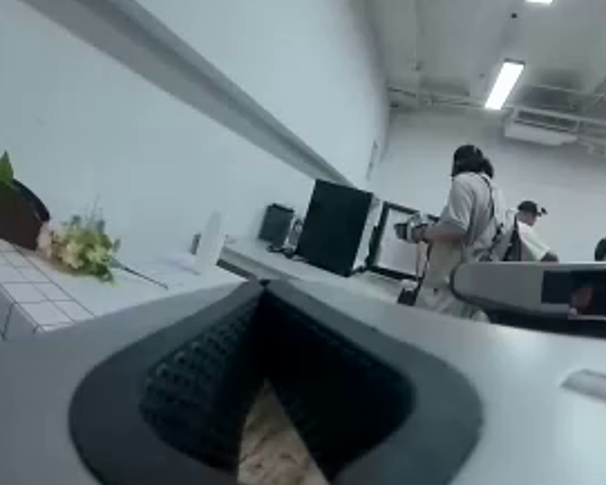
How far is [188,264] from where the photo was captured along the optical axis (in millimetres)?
1123

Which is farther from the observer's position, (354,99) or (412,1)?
(354,99)

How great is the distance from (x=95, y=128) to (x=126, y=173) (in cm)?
23.2

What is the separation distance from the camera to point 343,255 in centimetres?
193.6

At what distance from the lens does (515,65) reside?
8.697 feet

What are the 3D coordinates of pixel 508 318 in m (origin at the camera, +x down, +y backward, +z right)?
(0.055, -0.213, 0.130)

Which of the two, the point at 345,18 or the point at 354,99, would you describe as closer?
the point at 345,18

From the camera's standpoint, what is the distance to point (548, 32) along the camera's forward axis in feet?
8.607

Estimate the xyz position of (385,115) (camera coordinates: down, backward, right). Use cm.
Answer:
(-181.9, -470.7, 126.6)

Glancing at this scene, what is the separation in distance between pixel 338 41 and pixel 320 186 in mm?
1223

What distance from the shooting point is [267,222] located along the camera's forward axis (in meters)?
2.394

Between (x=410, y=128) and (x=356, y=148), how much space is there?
6.397 ft

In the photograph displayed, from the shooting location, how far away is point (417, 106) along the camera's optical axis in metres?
4.842

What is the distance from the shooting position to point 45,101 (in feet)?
2.469

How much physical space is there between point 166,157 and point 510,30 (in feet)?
11.738

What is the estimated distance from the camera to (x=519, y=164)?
4660mm

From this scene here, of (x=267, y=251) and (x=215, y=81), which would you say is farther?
(x=267, y=251)

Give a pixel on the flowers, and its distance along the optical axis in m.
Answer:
[86,246], 0.663 m
